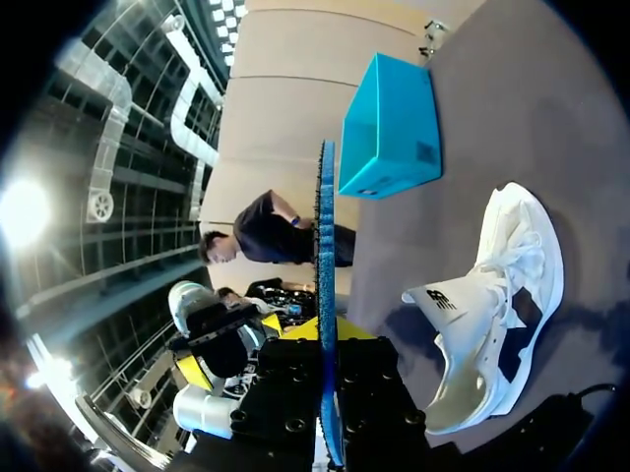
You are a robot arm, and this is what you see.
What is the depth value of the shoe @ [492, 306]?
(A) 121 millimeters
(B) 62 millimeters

(A)

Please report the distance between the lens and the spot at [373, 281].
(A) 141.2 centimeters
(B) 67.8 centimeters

(B)

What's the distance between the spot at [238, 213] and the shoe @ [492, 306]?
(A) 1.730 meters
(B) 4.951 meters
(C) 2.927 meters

(A)

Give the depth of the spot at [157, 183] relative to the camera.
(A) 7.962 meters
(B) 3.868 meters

(B)

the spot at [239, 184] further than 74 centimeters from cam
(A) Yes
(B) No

(A)

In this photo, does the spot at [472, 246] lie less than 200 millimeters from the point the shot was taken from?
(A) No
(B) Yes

(A)

